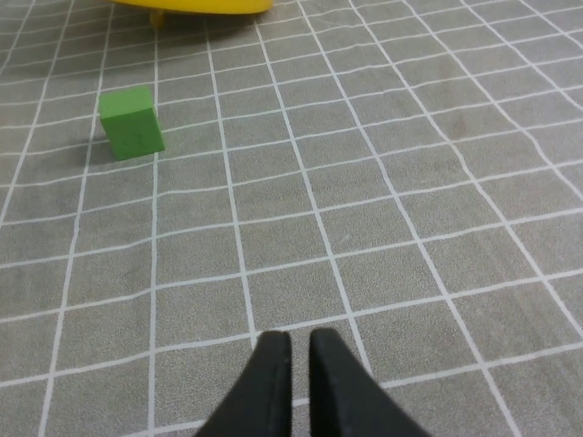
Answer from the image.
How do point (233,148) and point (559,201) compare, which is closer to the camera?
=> Point (559,201)
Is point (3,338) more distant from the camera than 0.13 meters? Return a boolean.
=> True
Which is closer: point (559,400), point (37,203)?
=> Point (559,400)
